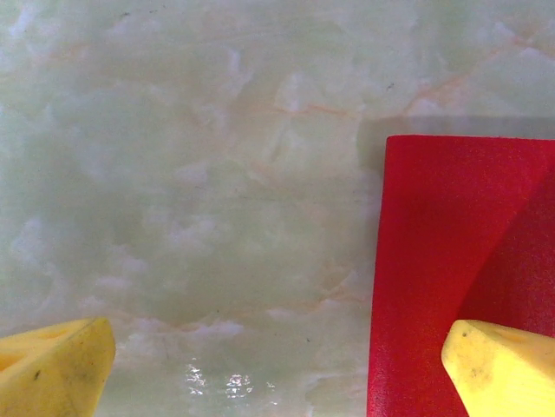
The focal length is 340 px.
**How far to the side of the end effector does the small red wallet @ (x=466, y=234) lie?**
right by 50 millimeters

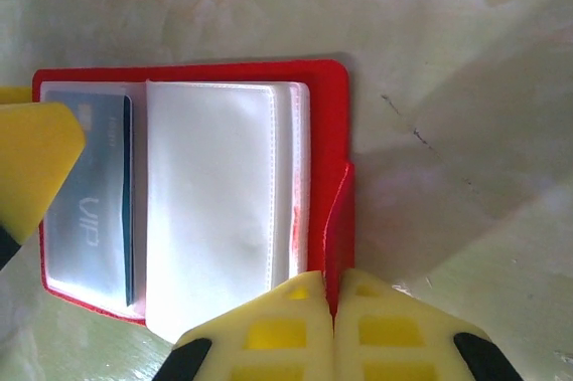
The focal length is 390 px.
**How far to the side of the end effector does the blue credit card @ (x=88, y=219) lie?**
left by 98 millimeters

